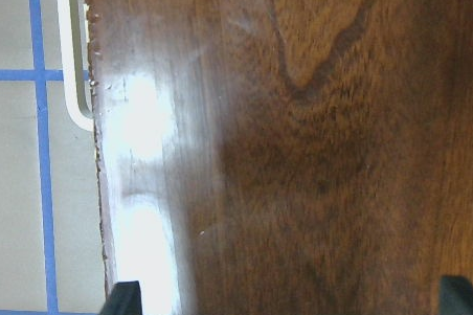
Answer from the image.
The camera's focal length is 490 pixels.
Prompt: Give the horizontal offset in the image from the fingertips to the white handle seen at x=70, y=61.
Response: left by 4.6 inches

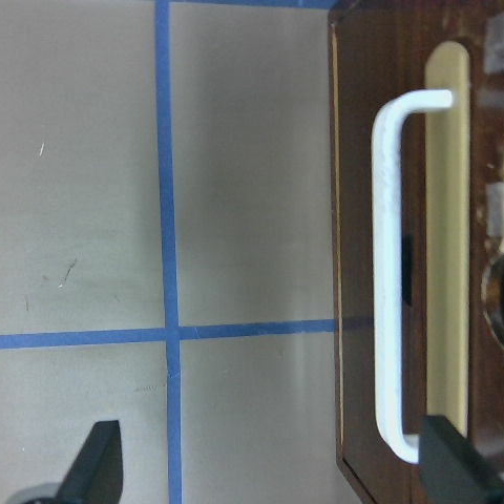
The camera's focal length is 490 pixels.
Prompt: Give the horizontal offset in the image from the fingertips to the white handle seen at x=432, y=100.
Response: right by 2.8 inches

